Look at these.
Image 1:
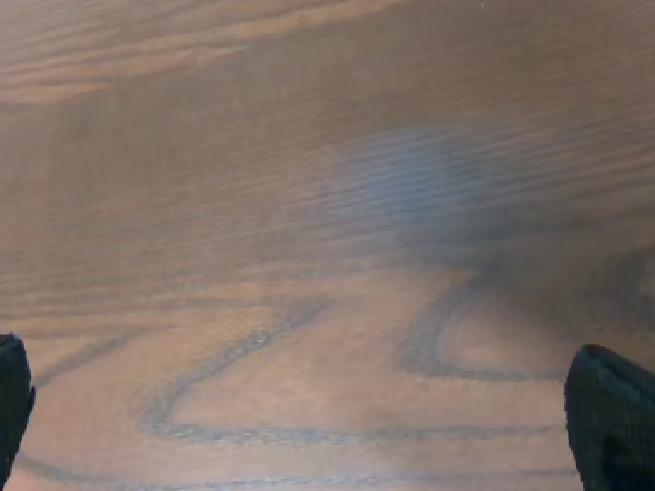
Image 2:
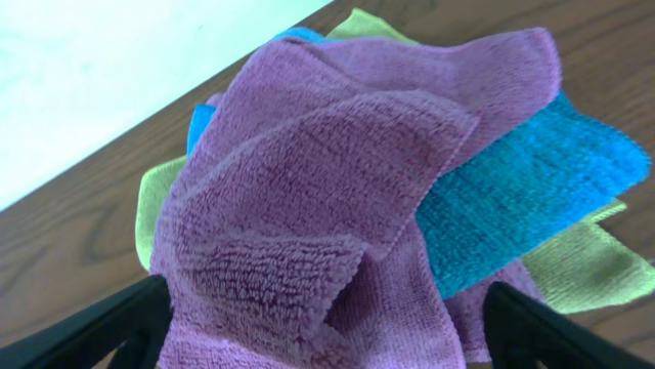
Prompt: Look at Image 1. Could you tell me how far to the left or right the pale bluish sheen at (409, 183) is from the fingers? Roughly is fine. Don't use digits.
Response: Six centimetres to the right.

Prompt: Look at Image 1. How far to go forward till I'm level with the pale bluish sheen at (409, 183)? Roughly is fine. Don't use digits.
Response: Twenty-one centimetres.

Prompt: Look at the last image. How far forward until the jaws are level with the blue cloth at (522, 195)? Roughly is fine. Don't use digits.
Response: Five centimetres.

